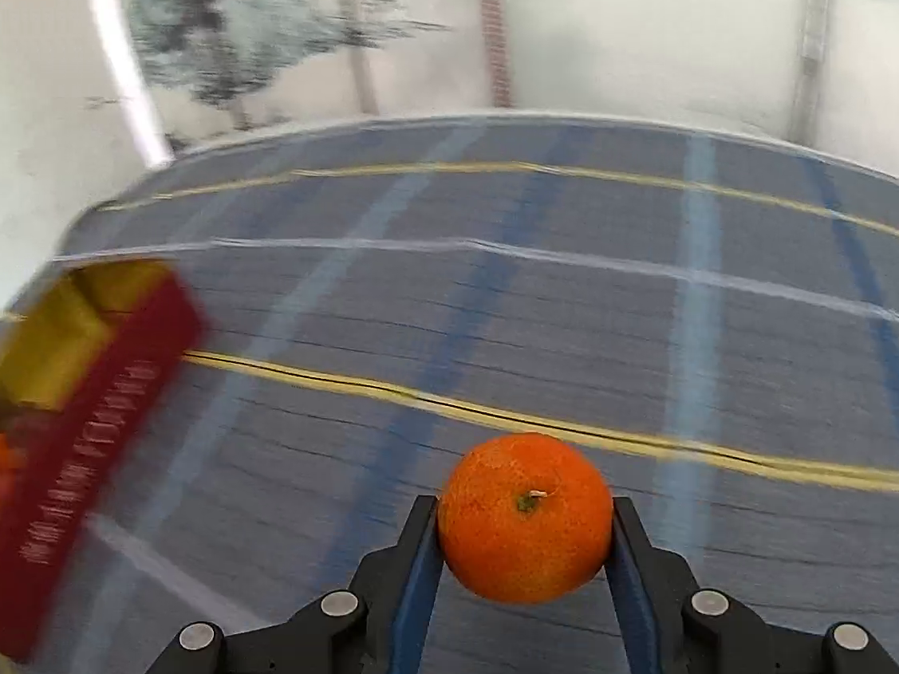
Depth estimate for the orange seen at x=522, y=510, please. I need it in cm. The camera sees the orange seen at x=522, y=510 at a depth of 9.7 cm.
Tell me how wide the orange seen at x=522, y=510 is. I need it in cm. The real-world width of the orange seen at x=522, y=510 is close to 3.8 cm.
